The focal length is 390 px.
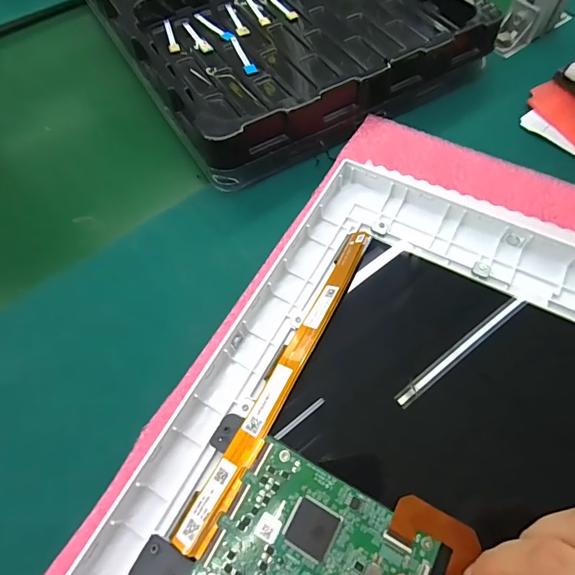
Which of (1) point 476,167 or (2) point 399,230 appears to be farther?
(1) point 476,167

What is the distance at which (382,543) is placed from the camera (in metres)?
0.182

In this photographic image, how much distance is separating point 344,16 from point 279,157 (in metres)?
0.199

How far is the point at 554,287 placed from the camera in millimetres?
245

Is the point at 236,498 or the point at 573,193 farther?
the point at 573,193

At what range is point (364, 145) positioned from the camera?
32.6 centimetres

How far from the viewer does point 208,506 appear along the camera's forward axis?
19.1 centimetres

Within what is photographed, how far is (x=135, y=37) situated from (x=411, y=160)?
27.6cm

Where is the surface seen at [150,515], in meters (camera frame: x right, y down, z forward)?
(-0.069, 0.116, 0.198)

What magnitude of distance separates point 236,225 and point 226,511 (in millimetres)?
210

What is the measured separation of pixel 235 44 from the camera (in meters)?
0.397

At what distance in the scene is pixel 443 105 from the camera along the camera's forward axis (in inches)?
15.17

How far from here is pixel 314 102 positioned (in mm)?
314

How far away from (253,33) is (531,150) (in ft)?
0.967

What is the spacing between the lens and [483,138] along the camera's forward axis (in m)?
0.364

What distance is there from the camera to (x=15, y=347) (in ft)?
1.309

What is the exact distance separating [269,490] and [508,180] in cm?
27.9

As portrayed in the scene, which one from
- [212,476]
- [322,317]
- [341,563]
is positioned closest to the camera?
[341,563]

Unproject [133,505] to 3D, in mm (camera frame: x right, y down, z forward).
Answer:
(-79, 112, 201)

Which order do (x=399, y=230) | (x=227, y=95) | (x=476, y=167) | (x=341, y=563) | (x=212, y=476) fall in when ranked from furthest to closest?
(x=227, y=95) > (x=476, y=167) > (x=399, y=230) > (x=212, y=476) > (x=341, y=563)

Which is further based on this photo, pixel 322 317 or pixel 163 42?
pixel 163 42

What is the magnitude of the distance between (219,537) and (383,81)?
347mm

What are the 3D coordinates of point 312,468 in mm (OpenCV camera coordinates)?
(12, 92, 199)
